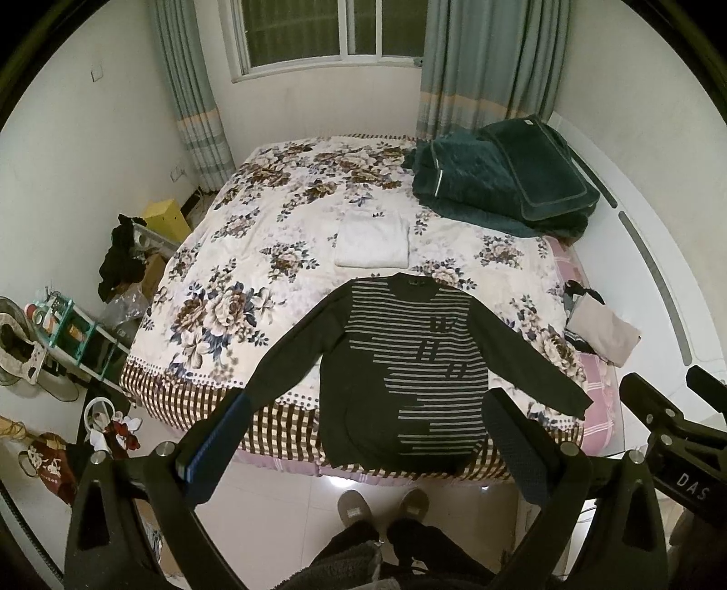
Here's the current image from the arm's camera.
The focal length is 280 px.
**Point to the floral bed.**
(x=255, y=282)

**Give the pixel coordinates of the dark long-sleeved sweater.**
(x=409, y=363)

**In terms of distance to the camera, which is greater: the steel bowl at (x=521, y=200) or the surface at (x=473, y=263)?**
I'd need a view that shows the steel bowl, and this one doesn't.

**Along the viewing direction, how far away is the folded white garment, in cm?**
98 centimetres.

